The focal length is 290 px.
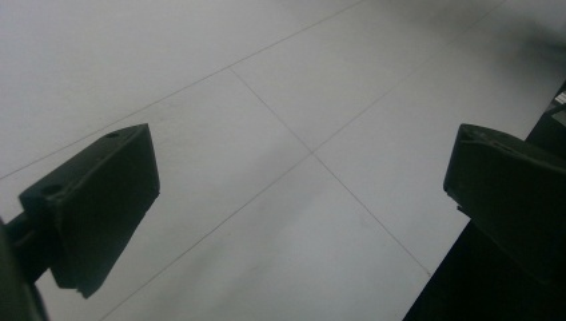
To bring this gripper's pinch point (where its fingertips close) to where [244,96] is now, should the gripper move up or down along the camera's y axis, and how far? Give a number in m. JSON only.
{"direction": "up", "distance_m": 0.042}

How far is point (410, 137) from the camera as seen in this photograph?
0.228m

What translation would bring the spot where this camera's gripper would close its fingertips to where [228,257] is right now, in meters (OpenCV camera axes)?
(-0.035, 0.058, 0.052)

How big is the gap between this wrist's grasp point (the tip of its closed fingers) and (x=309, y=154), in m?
0.094

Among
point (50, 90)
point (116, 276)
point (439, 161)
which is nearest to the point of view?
point (116, 276)

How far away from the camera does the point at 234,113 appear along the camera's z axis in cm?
20.3

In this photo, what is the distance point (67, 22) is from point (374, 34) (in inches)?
9.99

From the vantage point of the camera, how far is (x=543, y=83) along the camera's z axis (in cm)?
29.9

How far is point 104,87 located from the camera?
0.191 metres

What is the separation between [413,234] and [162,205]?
0.158m

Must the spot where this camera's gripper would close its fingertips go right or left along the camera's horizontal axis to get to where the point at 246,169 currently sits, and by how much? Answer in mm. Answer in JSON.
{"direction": "left", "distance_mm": 28}

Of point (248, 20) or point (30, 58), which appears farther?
point (248, 20)

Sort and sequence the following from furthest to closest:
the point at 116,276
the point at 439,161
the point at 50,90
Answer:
1. the point at 439,161
2. the point at 50,90
3. the point at 116,276

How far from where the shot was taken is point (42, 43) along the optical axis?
0.643 feet

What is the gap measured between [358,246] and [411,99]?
141 millimetres

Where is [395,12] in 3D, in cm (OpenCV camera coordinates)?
(11.7, -15.4, 29.9)

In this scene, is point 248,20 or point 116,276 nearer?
point 116,276

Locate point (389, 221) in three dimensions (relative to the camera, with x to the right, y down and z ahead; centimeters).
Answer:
(7.0, 4.0, 19.1)

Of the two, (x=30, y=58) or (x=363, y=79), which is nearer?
(x=30, y=58)

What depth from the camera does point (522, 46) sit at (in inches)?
12.72

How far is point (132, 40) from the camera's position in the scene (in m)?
0.213

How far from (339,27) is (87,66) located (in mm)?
209

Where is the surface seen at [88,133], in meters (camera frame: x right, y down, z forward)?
(-0.118, -0.017, 0.175)

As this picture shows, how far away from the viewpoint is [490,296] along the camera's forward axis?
180mm

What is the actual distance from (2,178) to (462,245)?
0.278m

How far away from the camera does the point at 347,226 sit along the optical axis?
0.183 metres
